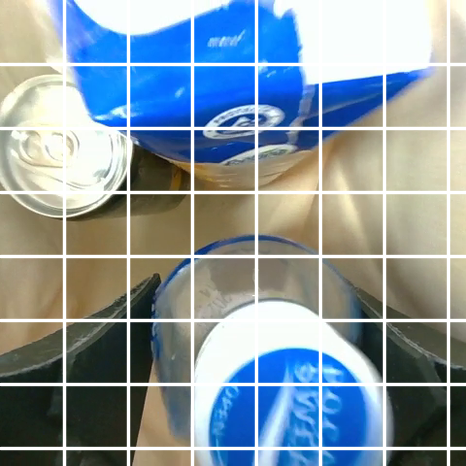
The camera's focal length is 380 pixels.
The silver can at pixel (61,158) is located nine centimetres from the end effector's fingertips.
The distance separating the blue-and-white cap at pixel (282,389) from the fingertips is eight centimetres.
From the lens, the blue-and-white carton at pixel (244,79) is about six centimetres away.
